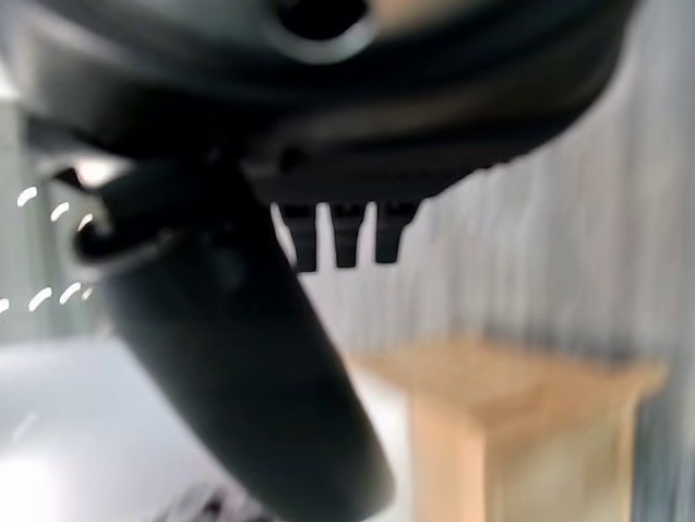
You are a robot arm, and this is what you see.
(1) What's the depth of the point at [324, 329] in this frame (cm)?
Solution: 6.8 centimeters
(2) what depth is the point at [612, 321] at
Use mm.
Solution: 637 millimeters
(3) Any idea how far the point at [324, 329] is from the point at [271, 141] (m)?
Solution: 0.037 meters
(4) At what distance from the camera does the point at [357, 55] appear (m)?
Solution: 0.043 meters
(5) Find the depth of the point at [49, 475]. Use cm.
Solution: 137.6 centimeters
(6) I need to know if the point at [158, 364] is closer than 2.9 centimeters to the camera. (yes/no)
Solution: no
